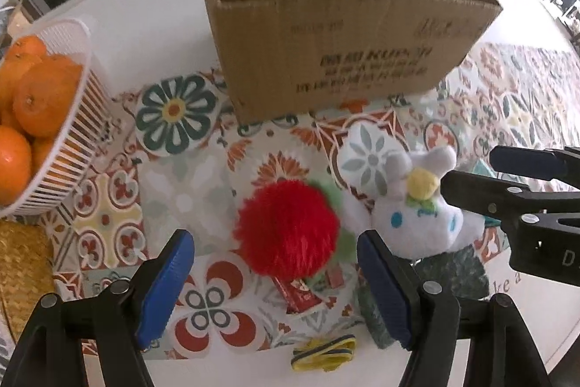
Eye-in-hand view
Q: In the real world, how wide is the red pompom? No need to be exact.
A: ~7 centimetres
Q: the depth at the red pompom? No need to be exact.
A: ~17 centimetres
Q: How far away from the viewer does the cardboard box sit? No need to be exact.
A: ~13 centimetres
